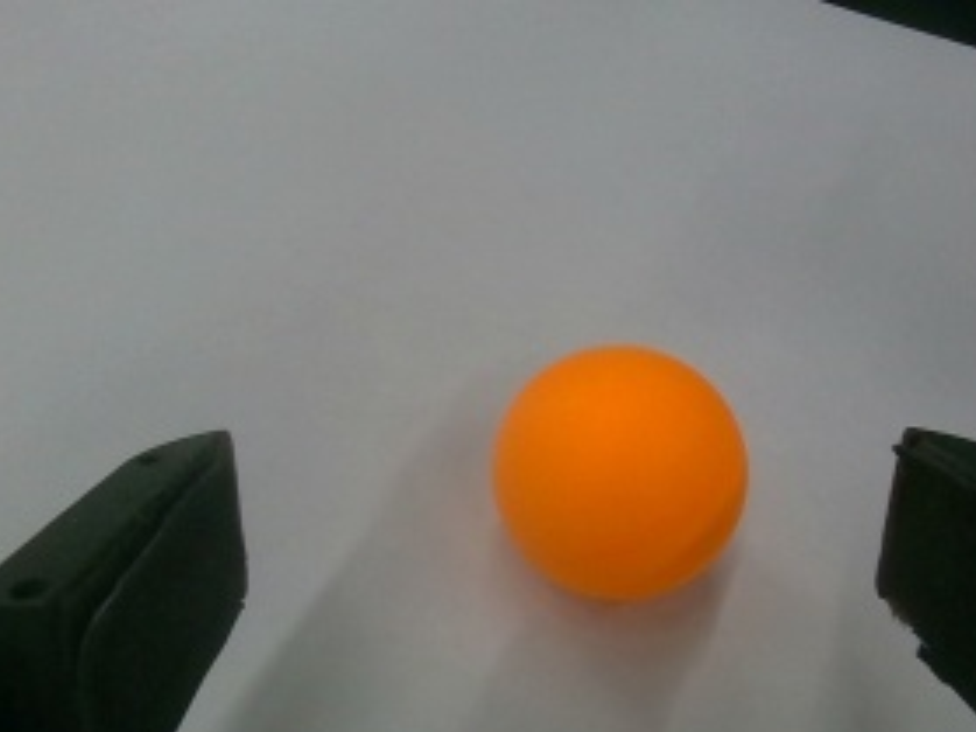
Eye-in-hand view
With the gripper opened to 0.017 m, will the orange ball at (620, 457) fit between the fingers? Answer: No
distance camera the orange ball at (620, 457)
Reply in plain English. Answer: Along the camera's viewing axis, the orange ball at (620, 457) is 105 mm out.
